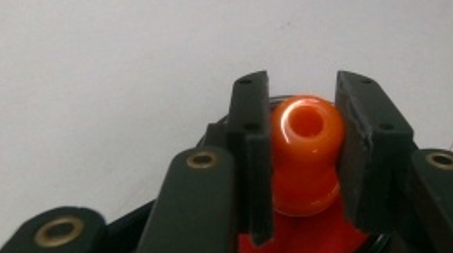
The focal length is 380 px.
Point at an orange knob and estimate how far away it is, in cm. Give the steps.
Pixel: (308, 130)
Edges: (307, 96), (307, 215)
Size in pixels = 215 - 96 = 119 px
Real size ~ 3.3 cm
Depth = focal length * real size / size in pixels = 380 * 3.3 / 119 = 10.5 cm
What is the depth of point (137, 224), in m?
0.072
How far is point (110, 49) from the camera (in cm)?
16.6
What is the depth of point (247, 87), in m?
0.098
